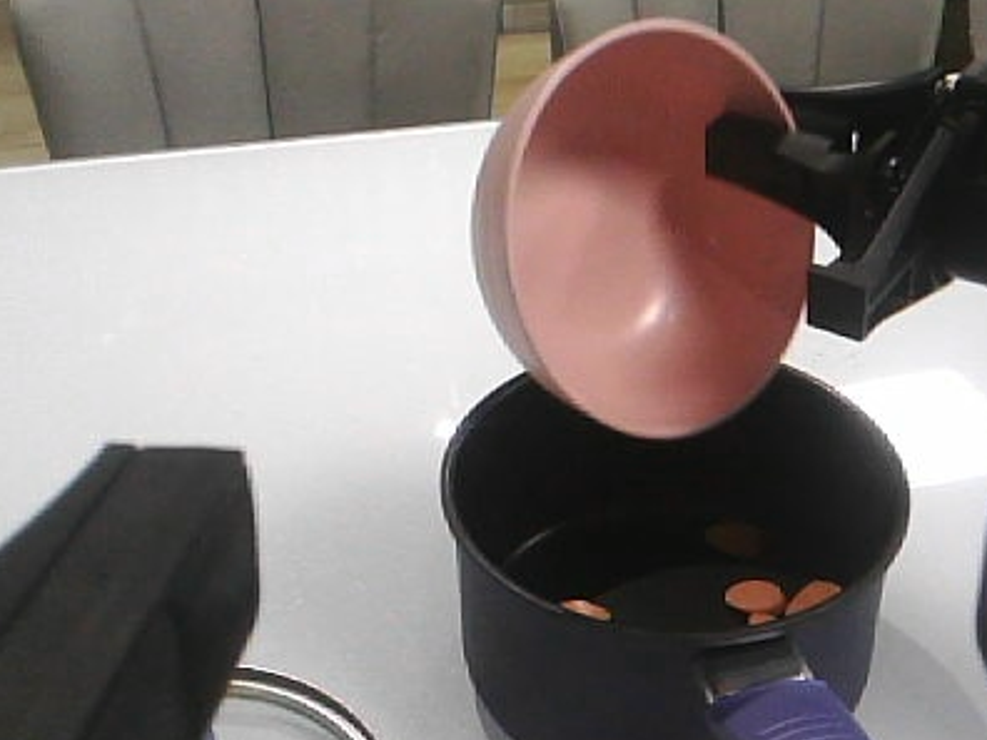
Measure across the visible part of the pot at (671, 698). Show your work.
Real size ≈ 14.5 cm
Edge pixels: (471, 678), (877, 623)
Size in pixels = √((877 − 471)² + (678 − 623)²) = 410 px
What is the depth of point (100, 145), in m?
1.216
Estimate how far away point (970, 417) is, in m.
0.619
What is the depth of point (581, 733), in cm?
40.9
